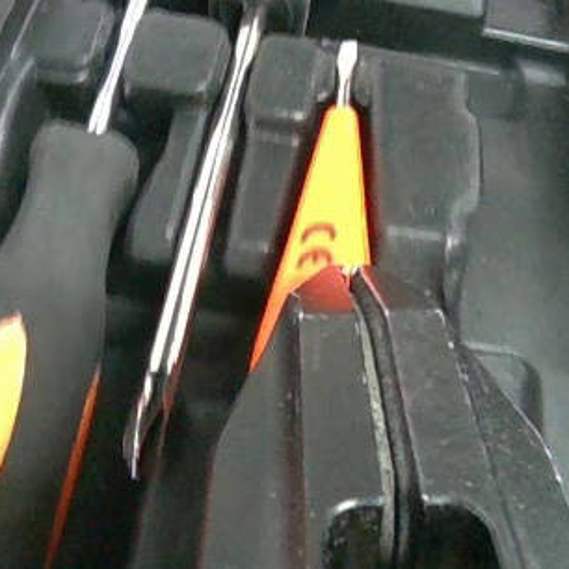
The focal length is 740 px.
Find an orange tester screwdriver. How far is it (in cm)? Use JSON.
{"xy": [330, 233], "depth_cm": 11.6}
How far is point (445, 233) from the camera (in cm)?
11.9
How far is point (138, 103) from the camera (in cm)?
13.2
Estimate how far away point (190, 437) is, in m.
0.106
